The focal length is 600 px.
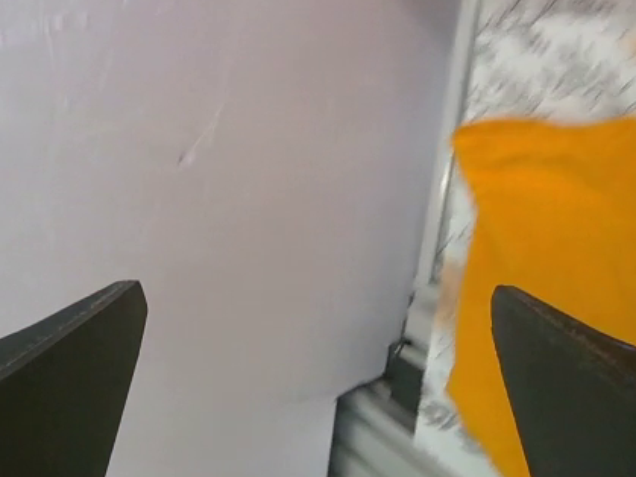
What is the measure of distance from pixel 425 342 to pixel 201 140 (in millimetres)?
186

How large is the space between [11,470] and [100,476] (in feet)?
0.128

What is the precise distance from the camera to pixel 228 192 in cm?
27.9

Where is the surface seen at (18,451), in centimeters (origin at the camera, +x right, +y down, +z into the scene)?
(-4.5, 3.2, 9.0)

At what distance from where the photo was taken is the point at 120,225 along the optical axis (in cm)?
25.0

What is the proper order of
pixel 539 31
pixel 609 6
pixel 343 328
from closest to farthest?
pixel 609 6 → pixel 539 31 → pixel 343 328

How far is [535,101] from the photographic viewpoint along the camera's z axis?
263 mm

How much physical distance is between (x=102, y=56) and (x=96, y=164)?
1.64 inches

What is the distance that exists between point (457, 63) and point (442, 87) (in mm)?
22

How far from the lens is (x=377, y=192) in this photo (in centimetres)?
34.1

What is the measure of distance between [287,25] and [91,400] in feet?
0.650

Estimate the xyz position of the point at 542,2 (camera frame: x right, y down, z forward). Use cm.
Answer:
(9.7, -10.2, 25.2)

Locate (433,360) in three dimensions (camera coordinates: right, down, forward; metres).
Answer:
(0.065, 0.069, 0.337)

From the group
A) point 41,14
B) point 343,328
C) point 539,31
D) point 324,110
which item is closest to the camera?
point 41,14

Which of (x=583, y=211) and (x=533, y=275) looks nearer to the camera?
(x=583, y=211)

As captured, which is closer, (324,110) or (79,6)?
(79,6)

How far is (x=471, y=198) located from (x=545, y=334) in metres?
0.193

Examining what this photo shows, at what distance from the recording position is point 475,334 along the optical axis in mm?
287

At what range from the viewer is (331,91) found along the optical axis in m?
0.295

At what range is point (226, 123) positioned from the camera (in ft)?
0.871

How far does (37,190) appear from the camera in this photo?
224 millimetres

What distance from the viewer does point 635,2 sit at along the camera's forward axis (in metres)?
0.223

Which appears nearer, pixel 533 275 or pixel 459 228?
pixel 533 275
